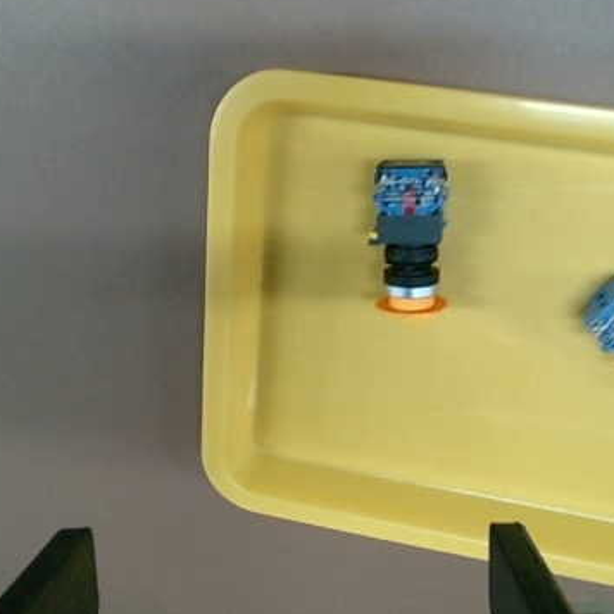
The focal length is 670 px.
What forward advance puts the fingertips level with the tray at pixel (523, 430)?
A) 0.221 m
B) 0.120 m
A)
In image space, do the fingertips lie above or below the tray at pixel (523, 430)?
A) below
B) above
A)
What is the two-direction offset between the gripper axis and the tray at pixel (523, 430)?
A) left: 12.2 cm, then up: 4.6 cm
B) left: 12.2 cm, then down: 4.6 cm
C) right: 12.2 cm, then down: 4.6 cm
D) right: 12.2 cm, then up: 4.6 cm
C)
